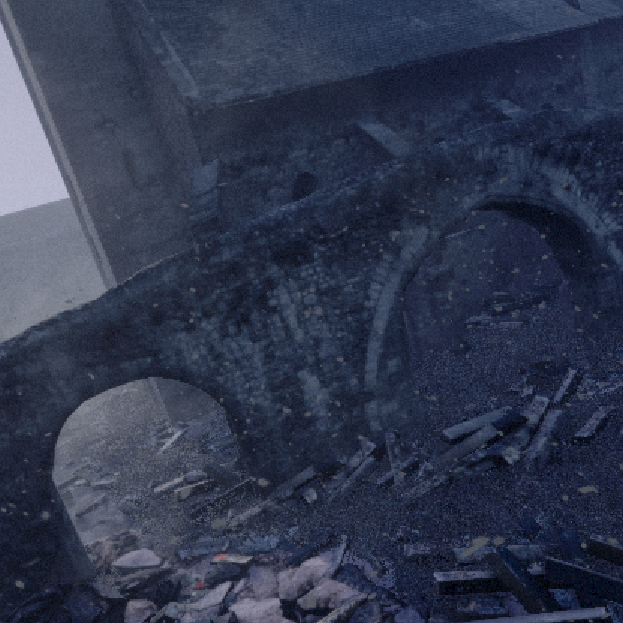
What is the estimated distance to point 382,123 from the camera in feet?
42.0

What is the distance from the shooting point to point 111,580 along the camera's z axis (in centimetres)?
674

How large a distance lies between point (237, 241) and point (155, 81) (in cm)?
682

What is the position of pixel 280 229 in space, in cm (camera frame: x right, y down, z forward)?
(-51, -122, 748)

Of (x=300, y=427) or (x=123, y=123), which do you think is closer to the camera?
(x=300, y=427)

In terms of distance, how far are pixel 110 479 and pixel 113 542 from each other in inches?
123

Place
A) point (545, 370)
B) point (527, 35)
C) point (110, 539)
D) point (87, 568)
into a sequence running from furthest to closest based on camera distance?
1. point (527, 35)
2. point (545, 370)
3. point (110, 539)
4. point (87, 568)

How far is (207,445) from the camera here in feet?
34.9

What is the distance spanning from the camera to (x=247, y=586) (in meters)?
6.07

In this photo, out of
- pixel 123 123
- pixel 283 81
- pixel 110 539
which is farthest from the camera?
pixel 123 123

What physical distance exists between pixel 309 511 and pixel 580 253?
7447 mm

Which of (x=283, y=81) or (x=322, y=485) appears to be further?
(x=283, y=81)

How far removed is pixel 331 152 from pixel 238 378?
7.36 meters

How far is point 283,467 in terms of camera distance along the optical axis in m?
7.58

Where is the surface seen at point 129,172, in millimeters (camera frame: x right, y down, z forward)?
(-4768, -3559, 12335)

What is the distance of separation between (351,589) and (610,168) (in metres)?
9.13

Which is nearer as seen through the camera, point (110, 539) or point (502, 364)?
point (110, 539)

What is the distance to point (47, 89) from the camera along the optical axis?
1143cm

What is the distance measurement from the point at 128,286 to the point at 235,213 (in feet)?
16.0

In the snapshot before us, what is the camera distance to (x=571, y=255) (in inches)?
412

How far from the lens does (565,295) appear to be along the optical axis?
10.8m

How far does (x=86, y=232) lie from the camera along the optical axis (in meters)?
14.2

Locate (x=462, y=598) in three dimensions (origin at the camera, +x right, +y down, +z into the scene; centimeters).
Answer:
(150, 291, 480)
